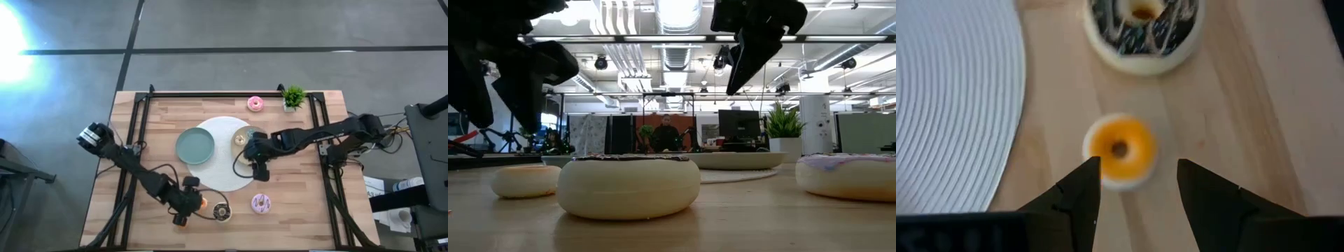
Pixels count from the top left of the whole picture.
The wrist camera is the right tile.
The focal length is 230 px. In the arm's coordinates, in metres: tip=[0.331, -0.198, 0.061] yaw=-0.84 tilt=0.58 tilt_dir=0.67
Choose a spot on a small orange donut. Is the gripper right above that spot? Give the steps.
Small orange donut: pixel (1120, 150)
Spot straight below the gripper: (1136, 170)
Error right in the picture ~ -0.010 m
Error up in the picture ~ 0.013 m
Picture right, in the arm's axes = (cos(yaw), sin(yaw)) = (cos(-0.84), sin(-0.84)) = (0.667, -0.745)
Picture up, in the arm's axes = (-sin(yaw), cos(yaw)) = (0.745, 0.667)
Move = error right * picture right + error up * picture up = -0.010 * (0.667, -0.745) + 0.013 * (0.745, 0.667) = (0.003, 0.016) m
Goal = tip + move = (0.331, -0.198) + (0.003, 0.016) = (0.334, -0.182) m
Length of the move = sqrt(0.003**2 + 0.016**2) = 0.016 m
Lined up (within 0.02 m)? 0.016 < 0.02, so yes
